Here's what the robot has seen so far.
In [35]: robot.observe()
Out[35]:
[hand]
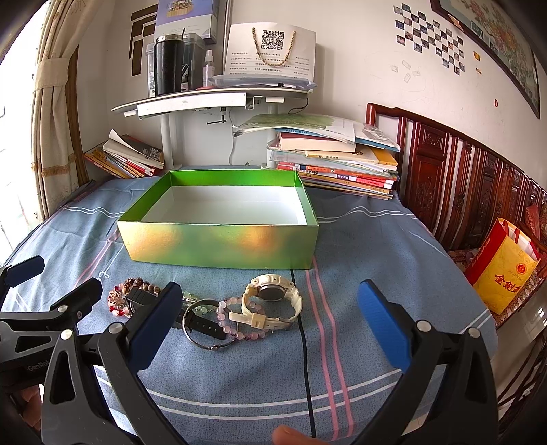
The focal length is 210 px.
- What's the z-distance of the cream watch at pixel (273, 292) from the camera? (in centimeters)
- ~23.0 cm
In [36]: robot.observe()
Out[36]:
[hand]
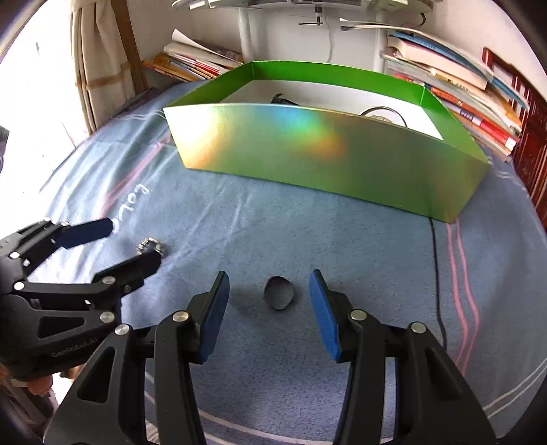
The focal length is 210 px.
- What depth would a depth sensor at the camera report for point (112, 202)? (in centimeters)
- ~19.5 cm
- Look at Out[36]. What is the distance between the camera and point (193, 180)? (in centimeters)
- ~20.1 cm
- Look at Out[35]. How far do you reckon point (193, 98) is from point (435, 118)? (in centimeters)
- ~88.5 cm
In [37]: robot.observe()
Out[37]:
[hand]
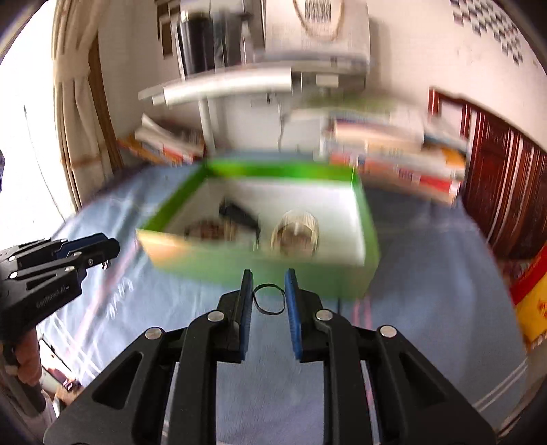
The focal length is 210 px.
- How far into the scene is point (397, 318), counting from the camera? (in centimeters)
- ~19.3 cm
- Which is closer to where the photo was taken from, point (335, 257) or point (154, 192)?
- point (335, 257)
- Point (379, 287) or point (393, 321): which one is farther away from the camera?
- point (379, 287)
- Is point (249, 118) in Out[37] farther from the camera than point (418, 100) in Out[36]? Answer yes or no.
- yes
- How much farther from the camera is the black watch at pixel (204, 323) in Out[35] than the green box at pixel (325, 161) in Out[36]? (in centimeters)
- 4.8 cm
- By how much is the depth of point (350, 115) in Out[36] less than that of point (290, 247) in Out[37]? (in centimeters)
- 16.2 cm
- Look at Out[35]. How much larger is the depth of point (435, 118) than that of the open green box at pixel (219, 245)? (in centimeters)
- ~32.3 cm
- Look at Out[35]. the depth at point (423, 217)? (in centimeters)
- ~76.0 cm
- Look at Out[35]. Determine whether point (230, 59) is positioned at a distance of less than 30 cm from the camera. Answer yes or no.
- no
